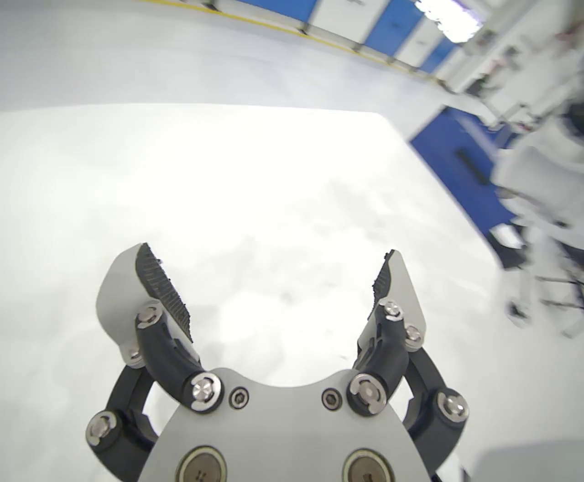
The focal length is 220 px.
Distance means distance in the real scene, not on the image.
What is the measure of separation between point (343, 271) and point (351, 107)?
271.3 cm

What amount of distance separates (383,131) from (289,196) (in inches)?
19.32

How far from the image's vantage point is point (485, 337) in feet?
1.335

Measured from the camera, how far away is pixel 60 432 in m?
0.136

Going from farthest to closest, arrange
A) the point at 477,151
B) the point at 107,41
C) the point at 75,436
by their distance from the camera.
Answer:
1. the point at 107,41
2. the point at 477,151
3. the point at 75,436

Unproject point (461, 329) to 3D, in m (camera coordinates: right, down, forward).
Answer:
(0.325, 0.152, 0.384)

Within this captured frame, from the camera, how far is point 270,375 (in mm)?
218

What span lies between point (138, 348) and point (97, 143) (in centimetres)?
28.4

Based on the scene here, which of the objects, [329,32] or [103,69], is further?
[329,32]

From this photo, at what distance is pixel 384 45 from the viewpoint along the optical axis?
3845 mm

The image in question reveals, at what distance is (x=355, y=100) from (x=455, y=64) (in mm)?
4833

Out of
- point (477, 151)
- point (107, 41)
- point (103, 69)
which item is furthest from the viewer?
point (107, 41)

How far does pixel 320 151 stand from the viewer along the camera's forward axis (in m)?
0.440

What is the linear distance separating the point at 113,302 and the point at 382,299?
108 mm

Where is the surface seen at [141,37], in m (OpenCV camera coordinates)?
(-1.026, -1.505, 1.429)

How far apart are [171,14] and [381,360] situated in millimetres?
2849

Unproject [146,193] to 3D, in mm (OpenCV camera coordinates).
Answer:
(-159, -61, 245)

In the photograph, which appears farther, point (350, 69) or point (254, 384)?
point (350, 69)

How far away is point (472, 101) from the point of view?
5195mm

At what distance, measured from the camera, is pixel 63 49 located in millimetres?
1094

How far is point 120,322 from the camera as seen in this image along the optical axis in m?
0.082

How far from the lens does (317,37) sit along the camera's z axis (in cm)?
314.6

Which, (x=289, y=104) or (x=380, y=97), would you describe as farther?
(x=380, y=97)
